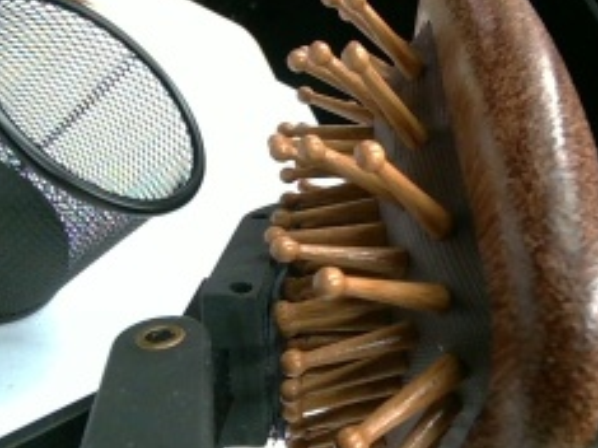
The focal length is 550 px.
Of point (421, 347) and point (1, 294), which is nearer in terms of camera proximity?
point (421, 347)

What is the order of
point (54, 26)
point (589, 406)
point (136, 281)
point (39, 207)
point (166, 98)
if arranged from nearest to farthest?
1. point (589, 406)
2. point (39, 207)
3. point (54, 26)
4. point (166, 98)
5. point (136, 281)

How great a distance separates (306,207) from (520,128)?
5.3 centimetres

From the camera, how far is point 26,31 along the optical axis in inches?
8.33

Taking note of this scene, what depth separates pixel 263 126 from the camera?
511mm

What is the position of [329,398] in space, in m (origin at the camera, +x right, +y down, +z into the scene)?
(0.005, 0.028, 0.087)

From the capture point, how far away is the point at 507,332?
0.06 m

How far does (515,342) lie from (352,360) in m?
0.03

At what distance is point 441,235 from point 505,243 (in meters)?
0.02

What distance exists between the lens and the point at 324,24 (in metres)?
1.33

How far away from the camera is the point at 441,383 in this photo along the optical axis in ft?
0.23

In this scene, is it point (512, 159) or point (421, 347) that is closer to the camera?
point (512, 159)

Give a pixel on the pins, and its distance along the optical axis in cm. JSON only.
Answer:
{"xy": [398, 294], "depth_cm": 7.6}

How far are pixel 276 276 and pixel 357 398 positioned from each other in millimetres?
24

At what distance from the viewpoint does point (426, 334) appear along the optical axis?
8.1 centimetres

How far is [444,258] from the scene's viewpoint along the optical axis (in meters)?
0.08

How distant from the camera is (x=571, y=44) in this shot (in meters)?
1.08

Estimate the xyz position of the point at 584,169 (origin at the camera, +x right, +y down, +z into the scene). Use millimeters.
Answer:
(32, -6, 58)
